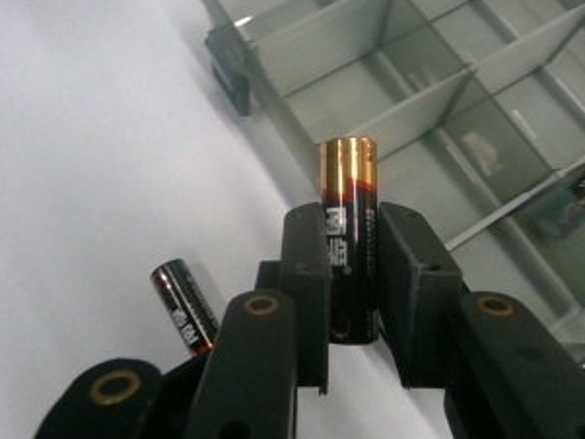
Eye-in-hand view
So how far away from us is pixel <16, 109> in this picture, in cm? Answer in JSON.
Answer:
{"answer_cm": 19.9}
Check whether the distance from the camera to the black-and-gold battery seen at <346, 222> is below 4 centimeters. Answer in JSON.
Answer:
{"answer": false}
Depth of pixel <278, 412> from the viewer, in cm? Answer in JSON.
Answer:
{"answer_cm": 4.9}
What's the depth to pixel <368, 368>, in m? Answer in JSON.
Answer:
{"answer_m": 0.161}
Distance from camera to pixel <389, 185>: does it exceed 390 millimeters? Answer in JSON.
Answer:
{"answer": false}
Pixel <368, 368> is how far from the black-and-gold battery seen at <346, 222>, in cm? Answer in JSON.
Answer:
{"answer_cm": 8.7}
